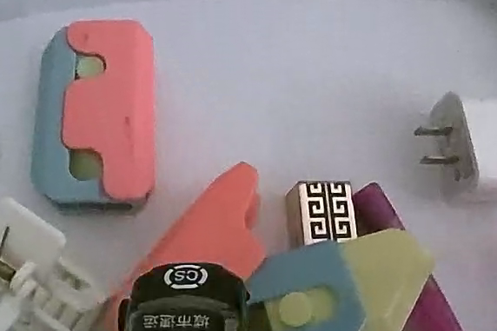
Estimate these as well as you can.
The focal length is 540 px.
Were the purple stick at column 438, row 324 and the pink-and-blue block at column 95, row 115 swapped, would the camera then see the purple stick at column 438, row 324 to the right or left of the pink-and-blue block at column 95, row 115? -> left
Suppose the white clip at column 16, row 281 is moved to where the purple stick at column 438, row 324 now sits. Which way does it go in the image, right or left? -> right
With image rows numbered from the top starting at zero, is the row number of the white charger plug at column 494, row 150 larger than that of the patterned silver bar at column 322, row 211? -> no
Assuming grippers parked at each side edge of the image and the closer one picks things up, will the right gripper pick up the pink-and-blue block at column 95, row 115? -> no
If the white clip at column 16, row 281 were nudged slightly to the left from the camera's view, would the white clip at column 16, row 281 and the patterned silver bar at column 322, row 211 end up closer together or further apart? -> further apart
